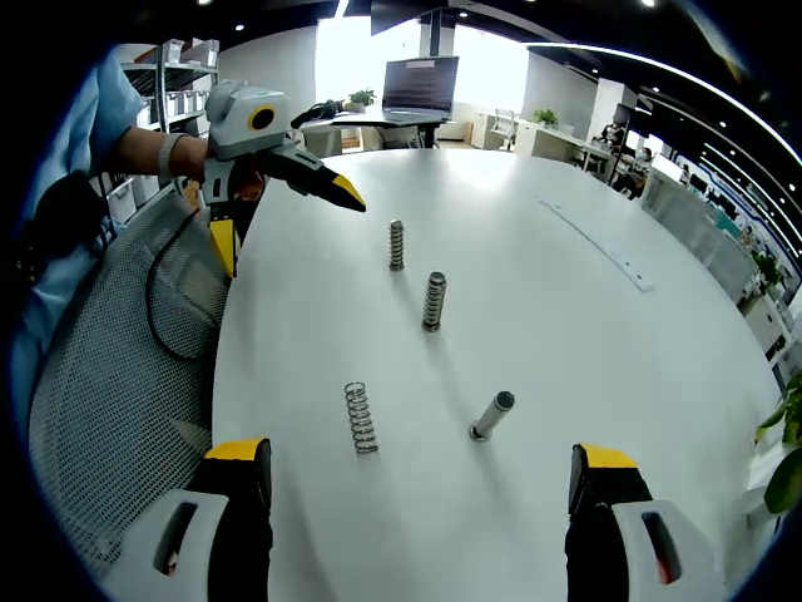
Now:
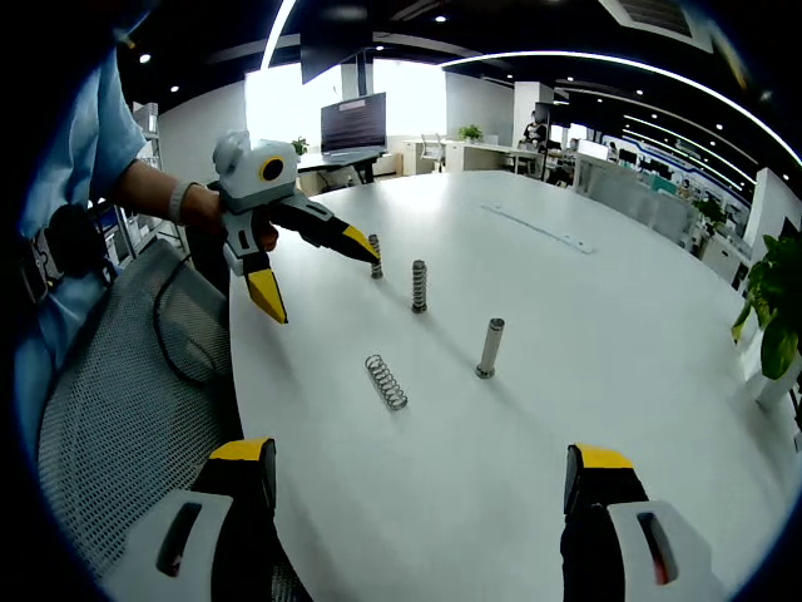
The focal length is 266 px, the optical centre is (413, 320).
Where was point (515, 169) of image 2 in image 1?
[584, 165]
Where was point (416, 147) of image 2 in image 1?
[488, 119]
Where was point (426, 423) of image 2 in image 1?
[391, 478]
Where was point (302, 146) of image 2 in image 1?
[369, 97]
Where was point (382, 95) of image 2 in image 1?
[454, 60]
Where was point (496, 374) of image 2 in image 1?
[491, 441]
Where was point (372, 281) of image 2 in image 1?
[389, 273]
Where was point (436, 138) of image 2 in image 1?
[510, 115]
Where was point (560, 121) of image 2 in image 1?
[639, 128]
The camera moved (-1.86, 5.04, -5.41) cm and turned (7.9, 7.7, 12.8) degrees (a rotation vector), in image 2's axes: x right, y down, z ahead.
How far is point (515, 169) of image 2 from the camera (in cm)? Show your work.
Same point in image 1: (584, 165)
Lens distortion: too large to triangulate
Depth by eye ≈ 330.7 cm
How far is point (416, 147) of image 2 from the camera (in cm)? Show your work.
Same point in image 1: (488, 119)
Lens distortion: too large to triangulate
Depth by eye ≈ 378.4 cm
